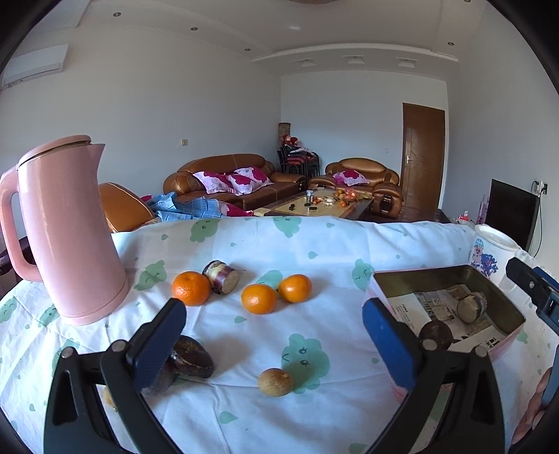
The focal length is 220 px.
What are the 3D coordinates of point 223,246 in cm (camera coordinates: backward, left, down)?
(-31.5, 7.5, 1.1)

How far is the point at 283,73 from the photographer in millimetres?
3698

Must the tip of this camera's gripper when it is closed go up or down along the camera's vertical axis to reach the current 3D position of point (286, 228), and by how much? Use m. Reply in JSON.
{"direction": "up", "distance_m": 0.051}

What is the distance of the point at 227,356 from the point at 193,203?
4.610 ft

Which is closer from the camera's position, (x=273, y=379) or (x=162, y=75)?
(x=273, y=379)

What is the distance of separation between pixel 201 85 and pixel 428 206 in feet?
14.844

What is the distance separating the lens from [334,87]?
11.232 feet

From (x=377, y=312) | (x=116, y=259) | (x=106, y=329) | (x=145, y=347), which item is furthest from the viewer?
(x=116, y=259)

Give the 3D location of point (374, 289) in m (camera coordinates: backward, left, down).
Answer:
(-0.204, -0.107, 0.054)

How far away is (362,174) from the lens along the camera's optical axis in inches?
132.62

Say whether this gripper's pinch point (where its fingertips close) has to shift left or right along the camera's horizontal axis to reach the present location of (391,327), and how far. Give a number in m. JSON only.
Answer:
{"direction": "right", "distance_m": 0.050}

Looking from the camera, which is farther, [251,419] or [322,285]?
[322,285]

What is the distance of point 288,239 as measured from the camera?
318 millimetres

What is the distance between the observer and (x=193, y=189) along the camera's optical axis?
2.261m

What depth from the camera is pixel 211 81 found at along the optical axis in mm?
2488

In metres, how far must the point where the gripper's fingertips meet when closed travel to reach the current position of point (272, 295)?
0.103

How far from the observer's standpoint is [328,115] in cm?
371.8

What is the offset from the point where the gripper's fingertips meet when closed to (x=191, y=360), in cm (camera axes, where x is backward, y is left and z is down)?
(-1.0, 6.5, 6.2)

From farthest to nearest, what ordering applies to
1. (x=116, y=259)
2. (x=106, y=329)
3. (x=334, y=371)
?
1. (x=116, y=259)
2. (x=106, y=329)
3. (x=334, y=371)

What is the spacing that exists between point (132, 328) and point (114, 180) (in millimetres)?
2327

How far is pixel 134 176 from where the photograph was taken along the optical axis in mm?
1984

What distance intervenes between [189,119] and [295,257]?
2.915 meters

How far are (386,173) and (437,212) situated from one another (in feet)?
4.802

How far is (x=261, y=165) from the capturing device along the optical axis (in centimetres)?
347.8

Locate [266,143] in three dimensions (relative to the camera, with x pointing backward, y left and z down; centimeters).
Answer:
(-395.5, 13.8, -189.2)

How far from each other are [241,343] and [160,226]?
253 mm
